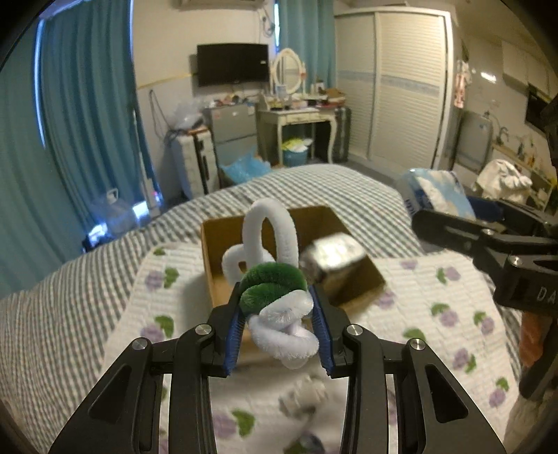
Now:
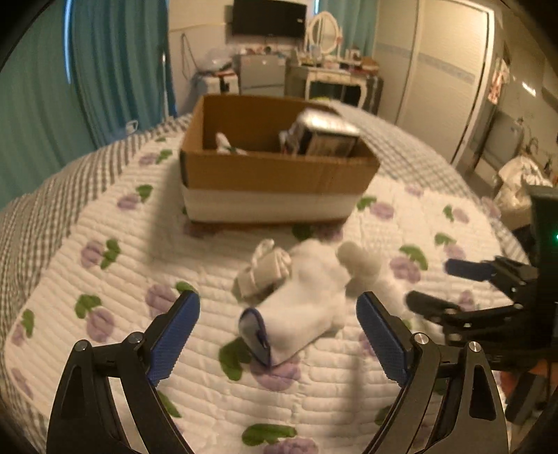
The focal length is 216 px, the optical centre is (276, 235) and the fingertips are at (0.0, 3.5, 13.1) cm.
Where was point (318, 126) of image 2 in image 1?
[331, 266]
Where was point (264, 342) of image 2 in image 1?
[320, 446]
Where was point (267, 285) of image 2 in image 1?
[310, 406]
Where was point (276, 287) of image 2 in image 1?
[317, 407]
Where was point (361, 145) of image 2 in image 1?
[367, 261]
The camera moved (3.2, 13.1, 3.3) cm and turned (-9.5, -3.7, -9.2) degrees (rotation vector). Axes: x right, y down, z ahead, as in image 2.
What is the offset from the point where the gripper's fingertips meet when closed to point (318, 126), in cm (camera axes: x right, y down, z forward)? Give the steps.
In image 1: (331, 266)
Lens distortion: too large to triangulate
Depth by eye ≈ 22.3 cm
Right of the camera ≈ 4.8 cm
Down from the camera ≈ -12.5 cm
Offset = (right, down, depth) - fingertips = (4.8, -12.5, 22.3) - (0.0, 3.5, 13.1) = (4.8, -16.0, 9.2) cm
Between the fingers? no
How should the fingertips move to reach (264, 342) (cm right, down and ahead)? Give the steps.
In image 1: (320, 446)
Lens distortion: too large to triangulate
Depth by eye ≈ 15.0 cm
Right of the camera ≈ -0.9 cm
Down from the camera ≈ 8.1 cm
Offset = (right, down, depth) - fingertips = (-0.9, 8.1, 15.0) - (0.0, 3.5, 13.1) = (-0.9, 4.6, 1.9) cm
Between the fingers? no
